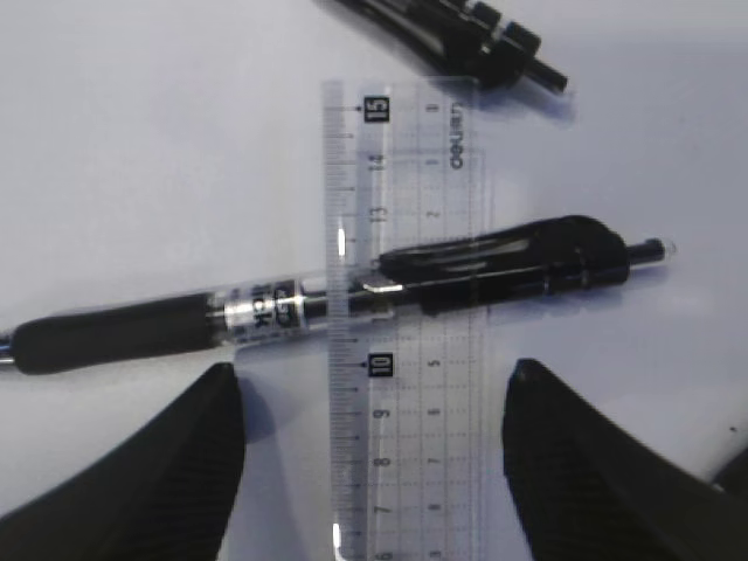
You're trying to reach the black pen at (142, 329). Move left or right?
left

